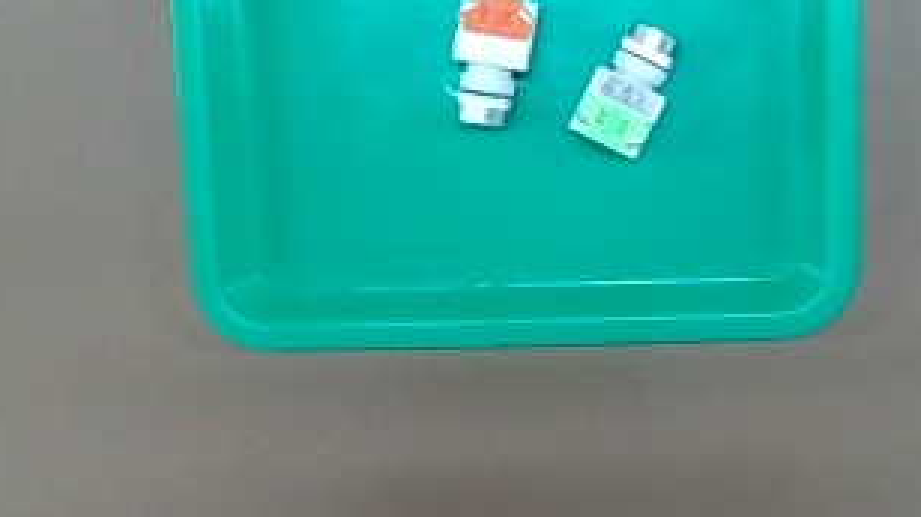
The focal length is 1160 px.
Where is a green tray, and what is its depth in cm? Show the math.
Position in the image: (360, 222)
Opposite edges: (180, 80), (855, 60)
Span in pixels = sqrt((855 - 180)^2 + (80 - 60)^2) = 675 px
Real span ≈ 32.6 cm
Distance = focal length * real span / span in pixels = 1160 * 32.6 / 675 = 56.0 cm
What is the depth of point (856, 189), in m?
0.556
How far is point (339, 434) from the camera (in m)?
0.614
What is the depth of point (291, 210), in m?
0.602
